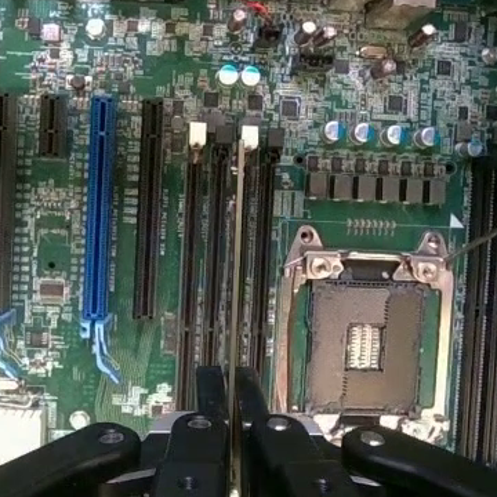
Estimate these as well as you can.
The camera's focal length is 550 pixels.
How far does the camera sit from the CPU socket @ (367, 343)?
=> 23 cm
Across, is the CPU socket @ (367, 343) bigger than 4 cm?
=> yes
